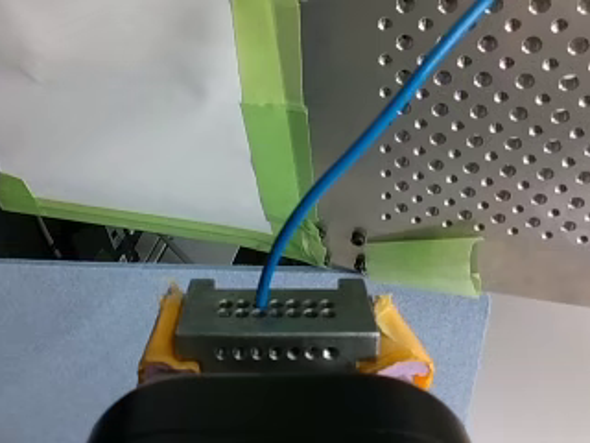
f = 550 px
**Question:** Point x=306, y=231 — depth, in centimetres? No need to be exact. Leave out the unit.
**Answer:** 43

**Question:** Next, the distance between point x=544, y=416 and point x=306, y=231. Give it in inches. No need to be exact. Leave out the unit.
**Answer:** 23

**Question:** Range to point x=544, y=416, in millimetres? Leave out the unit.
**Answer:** 811

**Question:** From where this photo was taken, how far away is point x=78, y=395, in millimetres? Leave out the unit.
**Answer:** 610

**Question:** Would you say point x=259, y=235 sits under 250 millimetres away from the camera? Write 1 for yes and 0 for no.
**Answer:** 0

